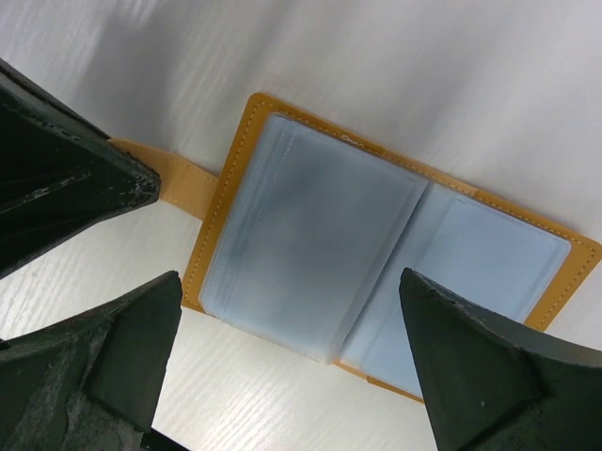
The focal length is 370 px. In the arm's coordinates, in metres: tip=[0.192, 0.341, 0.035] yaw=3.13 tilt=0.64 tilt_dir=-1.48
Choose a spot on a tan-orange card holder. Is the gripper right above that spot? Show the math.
Tan-orange card holder: at (254, 218)
Going straight down, the gripper lands at: (294, 267)
Offset right in the picture ≈ -0.017 m
Offset up in the picture ≈ 0.022 m
Picture right, in the arm's axes = (cos(yaw), sin(yaw)) = (cos(3.13), sin(3.13)) = (-1.000, 0.012)
Picture up, in the arm's axes = (-sin(yaw), cos(yaw)) = (-0.012, -1.000)
Move = offset right × picture right + offset up × picture up = -0.017 × (-1.000, 0.012) + 0.022 × (-0.012, -1.000) = (0.017, -0.022) m
Goal = tip + move = (0.192, 0.341) + (0.017, -0.022) = (0.209, 0.319) m
Length of the move = √(0.017² + (-0.022)²) = 0.028 m
Lined up (within 0.02 m)? 0.028 ≥ 0.02, so no
